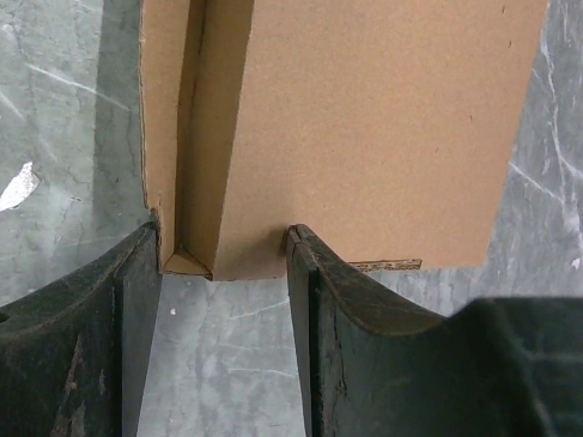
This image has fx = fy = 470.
Operator: Depth of the plain brown cardboard paper box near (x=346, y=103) from the viewer in m? Tell me briefly.
Robot: About 0.150 m from the camera.
Operator: The plain brown cardboard paper box sits on which side of the fingers, left or right? Tell me briefly.
Robot: From what I can see, right.
